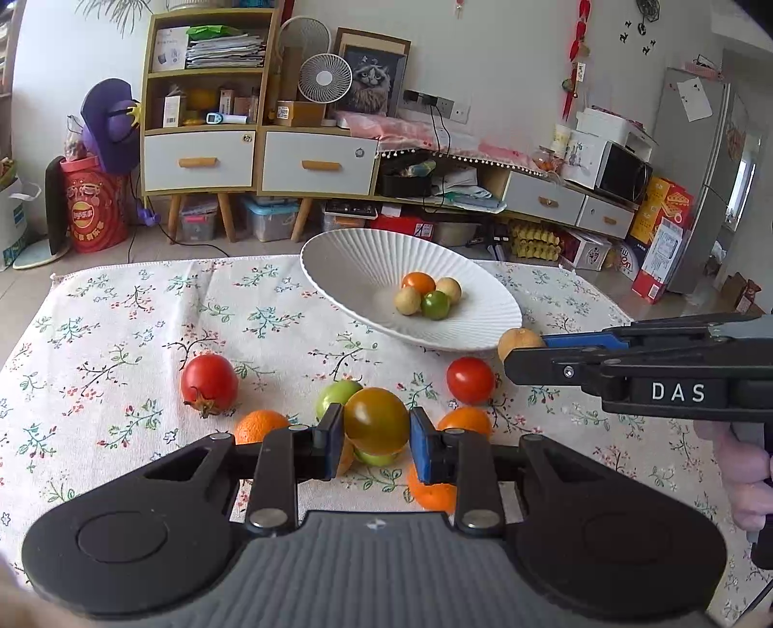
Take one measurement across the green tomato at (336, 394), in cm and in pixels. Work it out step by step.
Real span: about 3.2 cm
Edge pixels: (315, 409), (356, 381)
Apparent span = sqrt((356 - 315)^2 + (409 - 381)^2) = 50 px
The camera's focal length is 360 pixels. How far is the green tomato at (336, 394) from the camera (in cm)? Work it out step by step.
Distance = focal length * real span / apparent span = 360 * 3.2 / 50 = 23.0 cm
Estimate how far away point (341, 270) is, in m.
0.33
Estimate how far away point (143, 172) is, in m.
0.85
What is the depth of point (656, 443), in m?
0.25
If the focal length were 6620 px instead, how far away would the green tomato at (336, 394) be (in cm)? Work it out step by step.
Distance = focal length * real span / apparent span = 6620 * 3.2 / 50 = 423.7 cm
